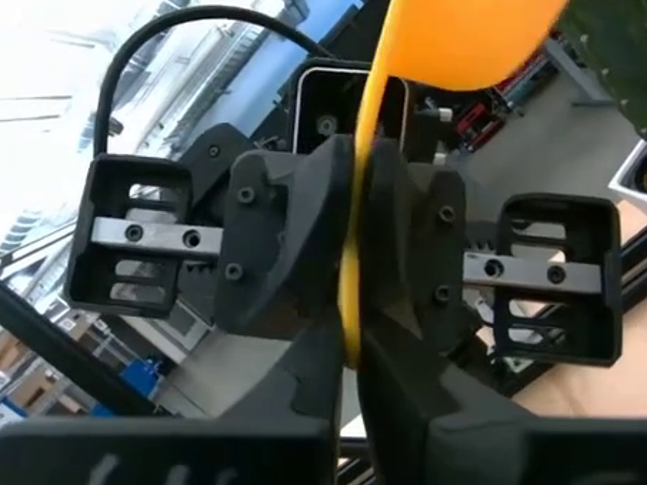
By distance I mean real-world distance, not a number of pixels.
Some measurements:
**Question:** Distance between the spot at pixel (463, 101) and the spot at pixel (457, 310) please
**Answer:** 13.9 ft.

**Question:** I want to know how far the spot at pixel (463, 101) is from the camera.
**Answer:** 13.2 ft.

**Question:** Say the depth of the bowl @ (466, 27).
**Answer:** 0.3 ft.

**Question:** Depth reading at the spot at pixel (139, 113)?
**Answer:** 14.2 ft.

